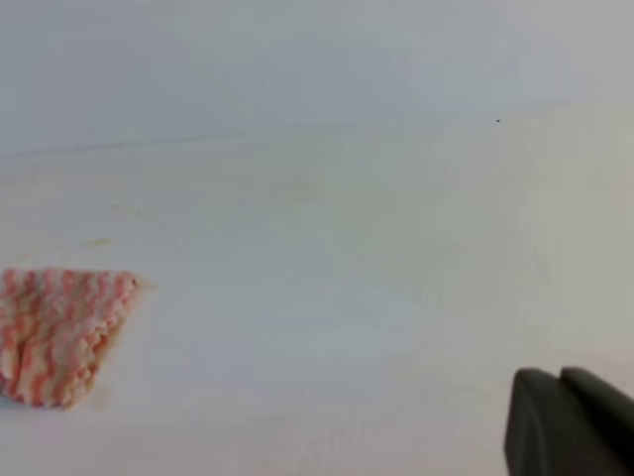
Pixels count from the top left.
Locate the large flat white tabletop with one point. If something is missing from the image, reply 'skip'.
(376, 297)
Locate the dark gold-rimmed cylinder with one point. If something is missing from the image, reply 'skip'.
skip
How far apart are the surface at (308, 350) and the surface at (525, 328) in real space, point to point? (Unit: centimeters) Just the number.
12.8
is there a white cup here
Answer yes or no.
No.
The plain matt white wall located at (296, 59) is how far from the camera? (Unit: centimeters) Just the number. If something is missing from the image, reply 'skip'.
51.6
